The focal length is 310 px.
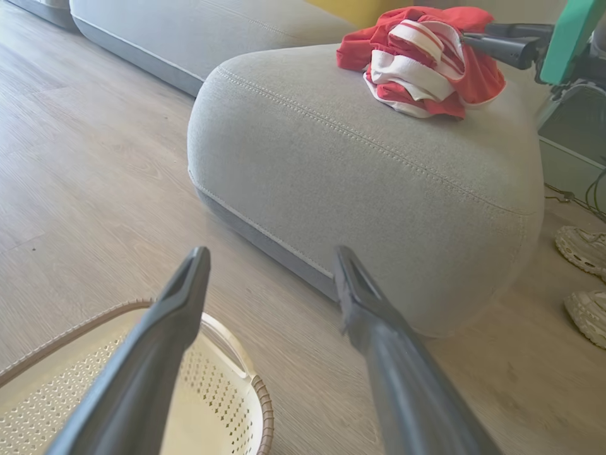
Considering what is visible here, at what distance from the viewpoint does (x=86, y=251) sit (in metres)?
0.55

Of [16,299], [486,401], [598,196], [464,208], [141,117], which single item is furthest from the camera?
[598,196]

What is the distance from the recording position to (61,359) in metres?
0.31

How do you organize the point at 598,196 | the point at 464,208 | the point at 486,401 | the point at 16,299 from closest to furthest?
1. the point at 464,208
2. the point at 16,299
3. the point at 486,401
4. the point at 598,196

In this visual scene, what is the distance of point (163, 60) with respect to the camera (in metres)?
1.03

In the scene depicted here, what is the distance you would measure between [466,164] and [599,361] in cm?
70.1

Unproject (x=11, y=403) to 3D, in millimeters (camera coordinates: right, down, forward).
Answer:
(-289, 176, 278)

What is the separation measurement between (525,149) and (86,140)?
3.226 feet

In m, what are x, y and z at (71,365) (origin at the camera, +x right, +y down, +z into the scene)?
(-0.257, 0.154, 0.321)

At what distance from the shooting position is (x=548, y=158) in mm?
1392

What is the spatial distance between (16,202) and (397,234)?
2.425 feet

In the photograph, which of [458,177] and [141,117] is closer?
[458,177]

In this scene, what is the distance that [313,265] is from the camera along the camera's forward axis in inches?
21.01

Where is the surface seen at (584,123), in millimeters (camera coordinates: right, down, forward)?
(1212, -449, 1358)

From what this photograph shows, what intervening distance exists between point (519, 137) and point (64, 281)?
2.630 ft

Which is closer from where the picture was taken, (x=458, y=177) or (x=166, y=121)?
(x=458, y=177)

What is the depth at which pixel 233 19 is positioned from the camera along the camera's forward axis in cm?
85.0

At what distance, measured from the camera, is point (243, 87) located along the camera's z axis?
469 millimetres

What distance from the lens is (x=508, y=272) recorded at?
0.42 m

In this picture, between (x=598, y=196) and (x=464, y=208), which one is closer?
(x=464, y=208)

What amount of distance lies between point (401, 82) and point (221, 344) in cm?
41.4

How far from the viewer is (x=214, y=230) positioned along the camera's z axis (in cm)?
68.6

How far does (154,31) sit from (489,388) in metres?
1.35
